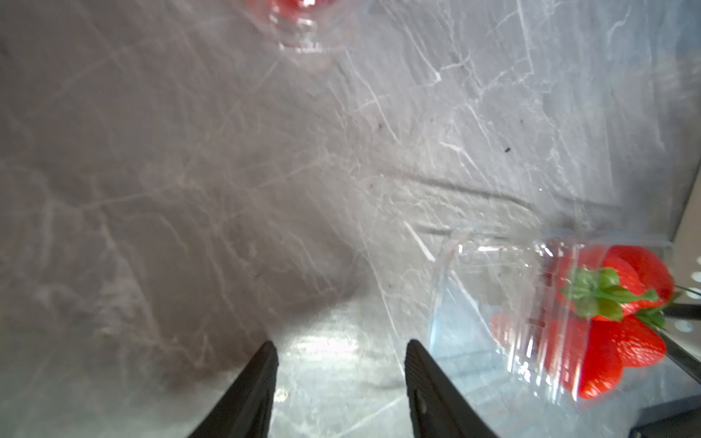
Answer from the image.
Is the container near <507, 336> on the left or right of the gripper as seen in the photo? Confirmed: right.
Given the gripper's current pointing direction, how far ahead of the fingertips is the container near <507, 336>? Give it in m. 0.047 m from the fingertips.
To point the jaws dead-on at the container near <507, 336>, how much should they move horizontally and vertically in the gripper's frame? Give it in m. The gripper should go 0.106 m right and 0.050 m down.
